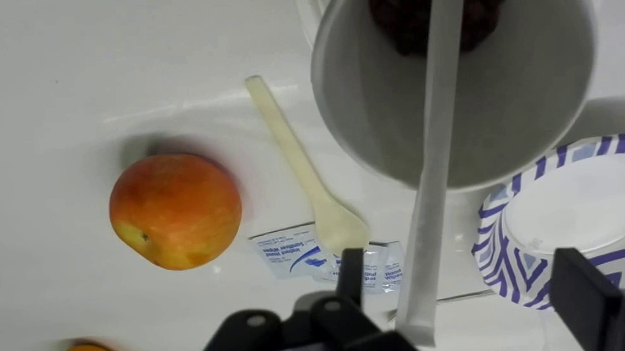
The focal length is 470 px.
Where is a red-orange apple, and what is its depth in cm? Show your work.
Position in the image: (174, 195)
Edges: (124, 172), (228, 245)
Apparent size = √((228 − 124)² + (245 − 172)²) = 127 px
Physical size ≈ 7.4 cm
Distance = focal length × physical size / apparent size = 470 × 7.4 / 127 = 27.4 cm
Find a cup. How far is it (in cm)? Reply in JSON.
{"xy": [525, 72], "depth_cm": 18.5}
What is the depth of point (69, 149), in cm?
30.4
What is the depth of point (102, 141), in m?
0.299
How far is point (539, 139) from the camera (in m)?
0.163
